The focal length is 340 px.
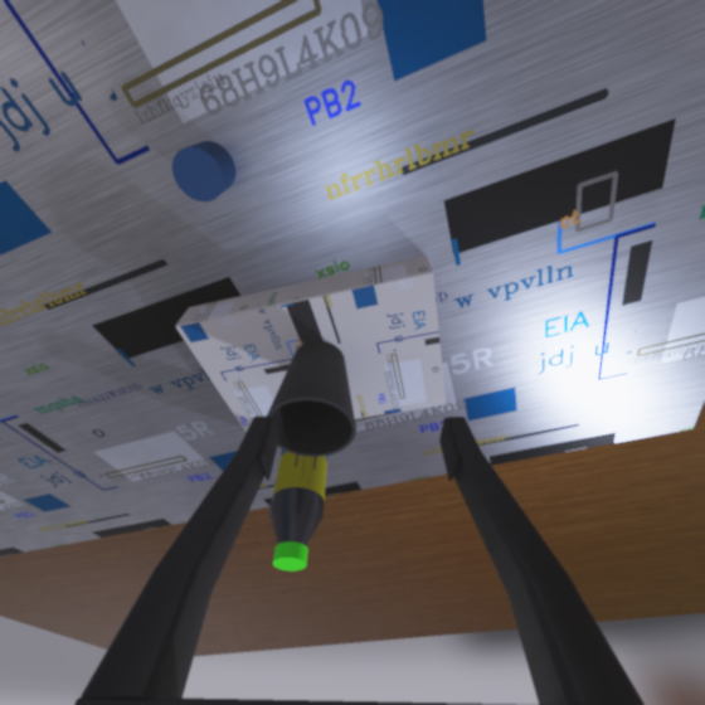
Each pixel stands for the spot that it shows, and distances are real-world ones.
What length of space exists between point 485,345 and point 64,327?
40.9 cm

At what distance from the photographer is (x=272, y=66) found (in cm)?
20.7

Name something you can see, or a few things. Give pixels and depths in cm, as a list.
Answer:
- cylinder (204, 170): 21.6 cm
- cup (314, 418): 29.0 cm
- bottle (297, 507): 32.3 cm
- book (338, 314): 27.9 cm

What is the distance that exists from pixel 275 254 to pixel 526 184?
198 mm

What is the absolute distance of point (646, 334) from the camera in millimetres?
327

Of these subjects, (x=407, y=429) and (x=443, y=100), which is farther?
(x=407, y=429)

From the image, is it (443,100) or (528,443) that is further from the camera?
(528,443)

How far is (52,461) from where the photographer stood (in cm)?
46.1

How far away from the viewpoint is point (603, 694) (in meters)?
0.065

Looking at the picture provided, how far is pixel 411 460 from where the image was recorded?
1.492 feet

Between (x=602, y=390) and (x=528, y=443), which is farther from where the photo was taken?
(x=528, y=443)

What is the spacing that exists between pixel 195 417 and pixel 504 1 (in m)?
0.441

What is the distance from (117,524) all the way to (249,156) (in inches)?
24.86

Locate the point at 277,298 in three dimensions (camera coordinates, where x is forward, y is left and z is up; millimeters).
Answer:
(282, 62, 44)

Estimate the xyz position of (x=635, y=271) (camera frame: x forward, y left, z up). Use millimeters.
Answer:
(287, -239, 69)

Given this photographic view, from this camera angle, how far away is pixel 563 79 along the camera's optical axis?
0.210m

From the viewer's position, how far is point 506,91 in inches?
8.41

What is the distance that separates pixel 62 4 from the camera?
0.191 meters
